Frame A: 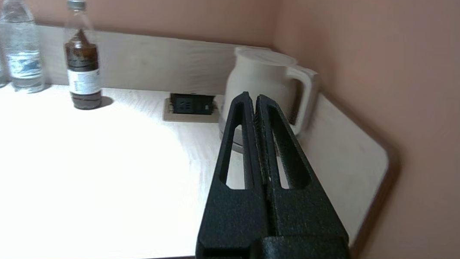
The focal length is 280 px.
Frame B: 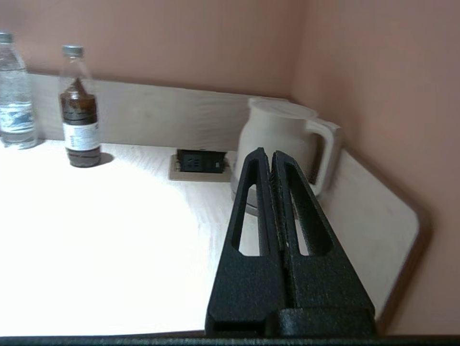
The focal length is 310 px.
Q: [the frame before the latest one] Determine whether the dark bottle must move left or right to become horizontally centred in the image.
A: right
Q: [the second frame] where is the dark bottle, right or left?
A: left
